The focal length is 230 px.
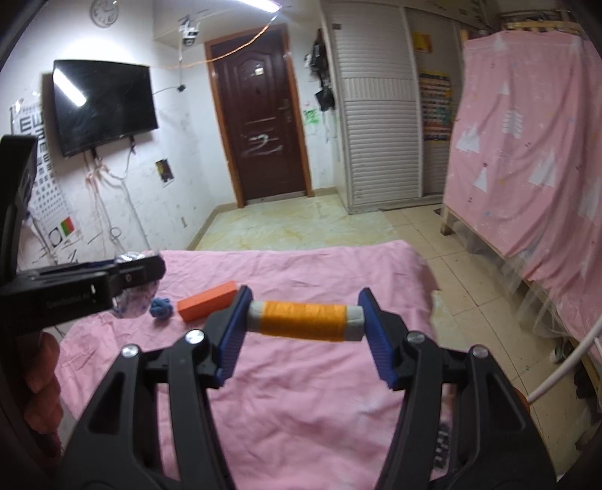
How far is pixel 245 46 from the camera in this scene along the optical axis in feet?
5.847

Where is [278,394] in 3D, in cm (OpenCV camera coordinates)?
(-2.5, 14.5, 17.9)

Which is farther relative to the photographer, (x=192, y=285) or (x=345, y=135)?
(x=345, y=135)

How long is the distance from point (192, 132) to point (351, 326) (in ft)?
8.676

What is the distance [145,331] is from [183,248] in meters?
1.746

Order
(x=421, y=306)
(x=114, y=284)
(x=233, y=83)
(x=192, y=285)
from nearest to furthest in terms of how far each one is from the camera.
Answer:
1. (x=114, y=284)
2. (x=421, y=306)
3. (x=192, y=285)
4. (x=233, y=83)

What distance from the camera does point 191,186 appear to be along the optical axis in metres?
2.084

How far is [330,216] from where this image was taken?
213.7cm

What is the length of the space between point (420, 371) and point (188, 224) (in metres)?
2.195

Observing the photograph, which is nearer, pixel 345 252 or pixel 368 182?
pixel 345 252

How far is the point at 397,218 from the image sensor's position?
6.383 ft

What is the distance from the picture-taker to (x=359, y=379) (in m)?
0.176

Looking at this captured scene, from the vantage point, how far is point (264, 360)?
0.701 feet

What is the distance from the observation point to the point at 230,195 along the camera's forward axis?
261.2 centimetres

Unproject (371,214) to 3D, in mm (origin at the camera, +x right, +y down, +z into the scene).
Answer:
(615, -214, 2080)

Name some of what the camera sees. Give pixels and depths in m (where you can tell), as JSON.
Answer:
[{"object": "orange block", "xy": [209, 300], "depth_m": 0.277}, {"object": "blue yarn ball", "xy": [161, 308], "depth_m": 0.269}, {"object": "packet", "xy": [134, 302], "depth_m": 0.125}, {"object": "orange thread spool", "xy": [305, 320]}]

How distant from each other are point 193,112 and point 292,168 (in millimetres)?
1315

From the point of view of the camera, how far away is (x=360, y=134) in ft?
5.758
